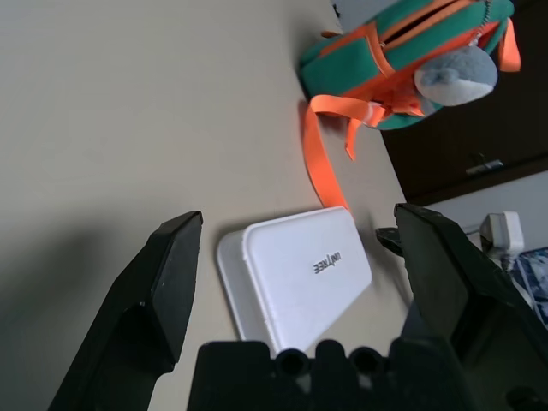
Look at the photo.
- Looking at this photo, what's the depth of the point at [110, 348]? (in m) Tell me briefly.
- About 0.07 meters from the camera.
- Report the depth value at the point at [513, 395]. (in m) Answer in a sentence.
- The camera is 0.06 meters from the point at [513, 395].
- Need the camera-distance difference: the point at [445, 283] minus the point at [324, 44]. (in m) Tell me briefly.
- Looks like -0.38 meters.
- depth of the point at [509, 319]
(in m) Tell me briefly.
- 0.07 meters or so.
